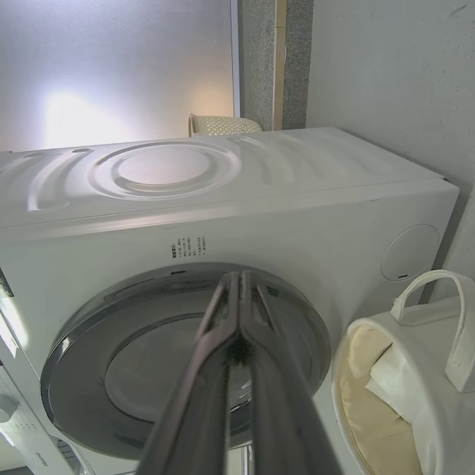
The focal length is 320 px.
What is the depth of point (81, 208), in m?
0.442
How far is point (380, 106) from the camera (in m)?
0.712
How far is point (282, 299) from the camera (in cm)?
47.2
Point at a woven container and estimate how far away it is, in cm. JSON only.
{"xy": [221, 124], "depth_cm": 108.9}
